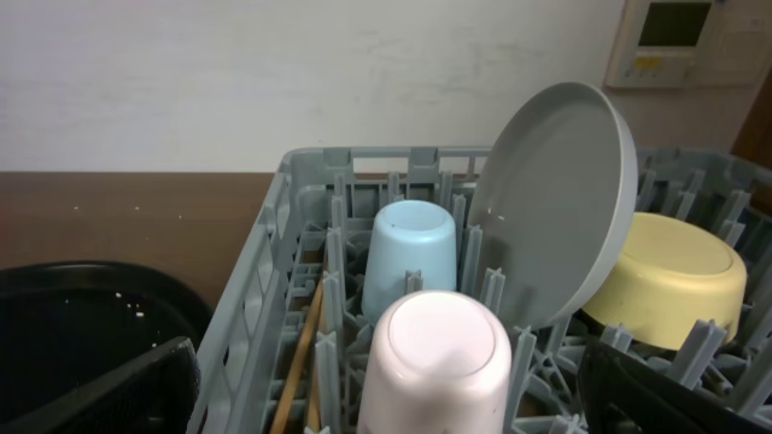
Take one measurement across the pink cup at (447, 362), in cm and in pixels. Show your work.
Real span ≈ 5.5 cm
Endpoints: (368, 362), (510, 362)
Span in the image = 510 − 368 = 142 px
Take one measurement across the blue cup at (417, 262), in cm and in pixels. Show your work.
Real span ≈ 6.5 cm
Endpoints: (367, 262), (455, 262)
Span in the image = 455 − 367 = 88 px
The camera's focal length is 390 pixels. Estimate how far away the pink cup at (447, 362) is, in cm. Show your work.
Distance from the camera = focal length × real span ÷ span in the image = 390 × 5.5 ÷ 142 = 15.1 cm
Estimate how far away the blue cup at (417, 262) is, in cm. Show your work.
Distance from the camera = focal length × real span ÷ span in the image = 390 × 6.5 ÷ 88 = 28.8 cm
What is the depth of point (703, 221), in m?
0.454
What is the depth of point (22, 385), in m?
0.278
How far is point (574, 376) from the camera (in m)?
0.278
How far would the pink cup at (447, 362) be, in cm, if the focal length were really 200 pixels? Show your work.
Distance from the camera = focal length × real span ÷ span in the image = 200 × 5.5 ÷ 142 = 7.7 cm
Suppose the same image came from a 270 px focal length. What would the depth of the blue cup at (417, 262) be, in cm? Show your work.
Distance from the camera = focal length × real span ÷ span in the image = 270 × 6.5 ÷ 88 = 19.9 cm
